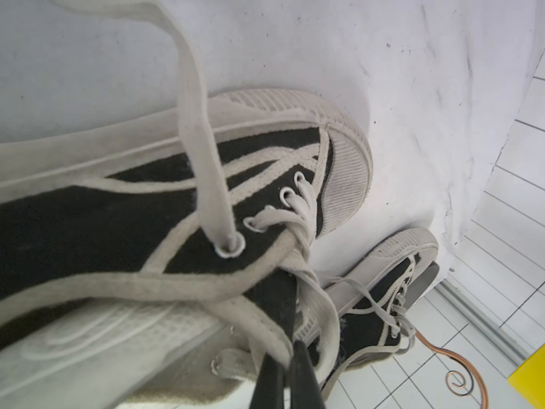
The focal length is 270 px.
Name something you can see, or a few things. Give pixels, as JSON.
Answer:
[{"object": "laces", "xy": [69, 291]}]

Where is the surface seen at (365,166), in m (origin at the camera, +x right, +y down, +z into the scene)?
(0.063, -0.024, 0.180)

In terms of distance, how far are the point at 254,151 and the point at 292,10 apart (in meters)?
0.07

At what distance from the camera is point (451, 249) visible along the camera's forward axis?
1.704 ft

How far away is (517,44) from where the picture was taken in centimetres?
24.1

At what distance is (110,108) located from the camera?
0.367ft

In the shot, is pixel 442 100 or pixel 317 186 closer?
pixel 317 186

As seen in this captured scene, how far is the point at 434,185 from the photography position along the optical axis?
323 millimetres

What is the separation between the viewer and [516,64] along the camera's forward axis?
0.855 feet

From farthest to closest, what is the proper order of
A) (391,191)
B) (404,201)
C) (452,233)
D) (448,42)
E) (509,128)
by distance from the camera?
(452,233), (509,128), (404,201), (391,191), (448,42)

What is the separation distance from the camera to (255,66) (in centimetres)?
13.2

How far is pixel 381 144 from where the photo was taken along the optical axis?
0.730 ft

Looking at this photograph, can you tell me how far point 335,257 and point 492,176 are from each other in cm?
31.6

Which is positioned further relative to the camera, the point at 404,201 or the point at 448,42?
the point at 404,201

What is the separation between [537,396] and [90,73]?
0.50 m

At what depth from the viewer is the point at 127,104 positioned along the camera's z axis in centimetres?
11.4

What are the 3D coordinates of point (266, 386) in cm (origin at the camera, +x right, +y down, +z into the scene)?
(-0.1, 4.4, 7.1)

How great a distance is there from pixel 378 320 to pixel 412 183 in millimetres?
142
